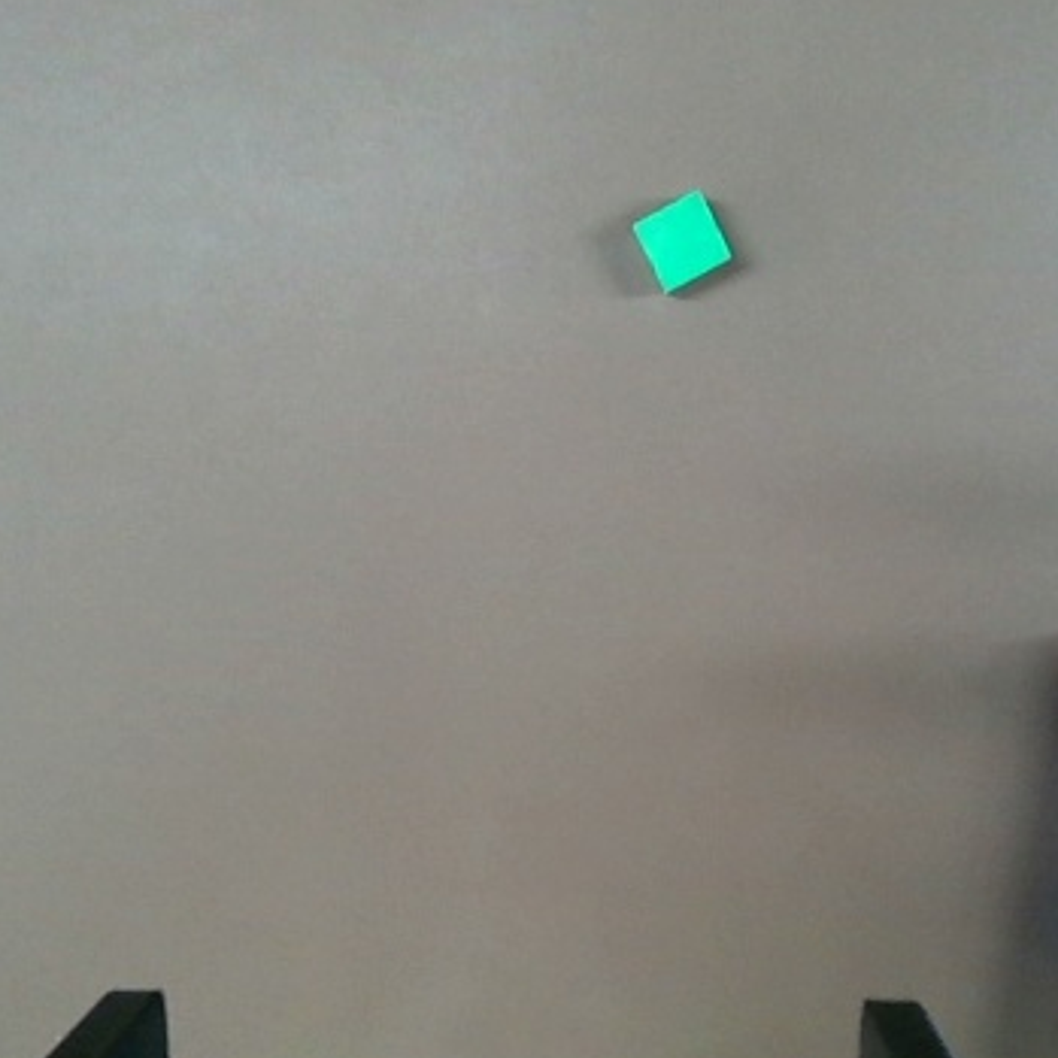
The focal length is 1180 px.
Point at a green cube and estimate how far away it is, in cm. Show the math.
Position in the image: (677, 244)
Edge pixels: (664, 205), (700, 278)
Size in the image = √((700 − 664)² + (278 − 205)²) = 81 px
Real size ≈ 3.7 cm
Distance = focal length × real size / size in the image = 1180 × 3.7 / 81 = 53.9 cm
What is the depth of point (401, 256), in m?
0.565
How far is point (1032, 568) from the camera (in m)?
0.587
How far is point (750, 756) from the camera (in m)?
0.623
